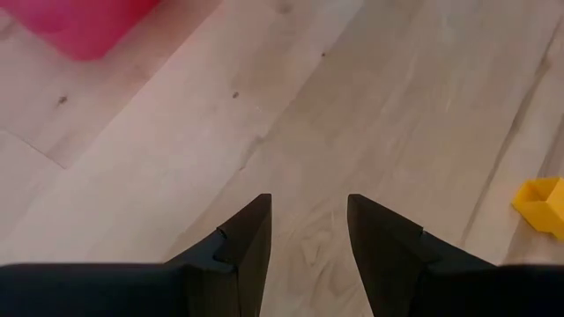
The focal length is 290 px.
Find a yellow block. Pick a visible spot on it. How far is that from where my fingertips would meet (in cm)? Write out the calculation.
Where the fingertips would meet: pixel (310, 211), depth ≈ 11.0 cm
Yellow block: pixel (539, 198), depth ≈ 25.2 cm
Ahead = object depth - fingertip depth = 25.2 - 11.0 = 14.2 cm
Right of the fingertips ≈ 21.8 cm
Down from the fingertips ≈ 1.4 cm
Straight-line distance = sqrt(ahead^2 + right^2 + down^2) = sqrt(14.2^2 + 21.8^2 + 1.4^2) = 26.1 cm
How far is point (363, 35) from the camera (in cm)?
26.1
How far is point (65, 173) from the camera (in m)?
0.192
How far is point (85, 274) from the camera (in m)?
0.037
